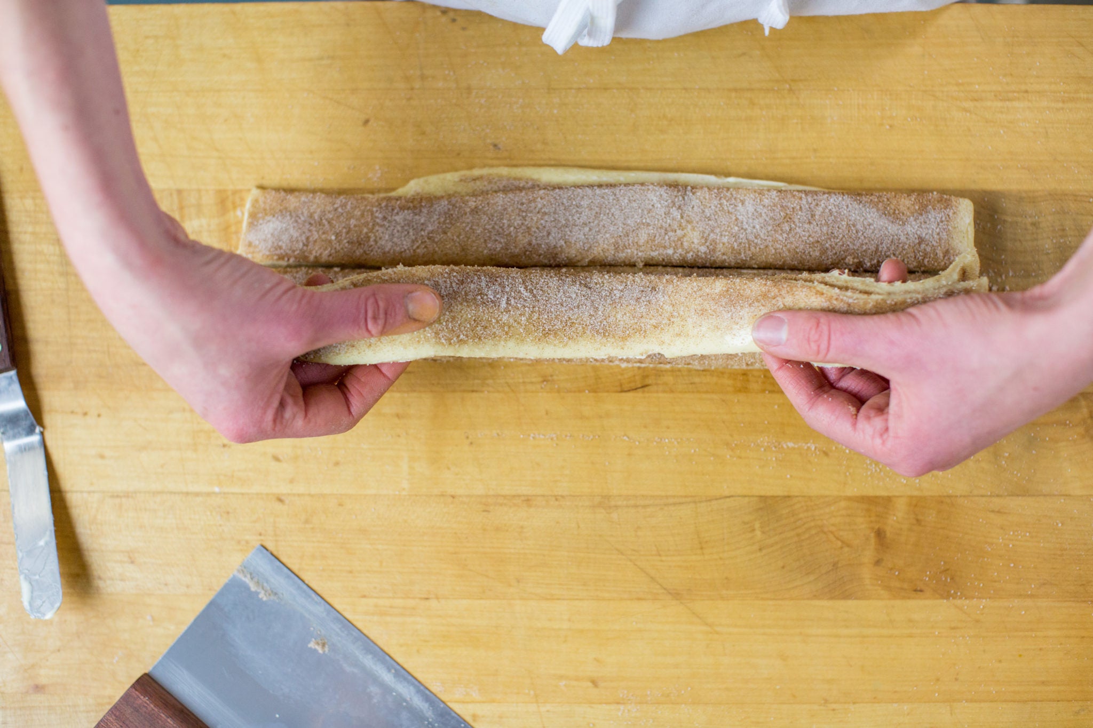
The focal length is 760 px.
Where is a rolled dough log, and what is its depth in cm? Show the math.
Pixel: (600, 245)
Edge pixels: (245, 250), (977, 261)
Size in the image = sqrt((977 - 245)^2 + (261 - 250)^2) = 732 px
Real size ≈ 31.0 cm
Distance from the camera = focal length * real size / size in the image = 760 * 31.0 / 732 = 32.2 cm
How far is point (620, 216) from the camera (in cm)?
32.4
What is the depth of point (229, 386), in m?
0.255
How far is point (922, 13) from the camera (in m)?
0.342
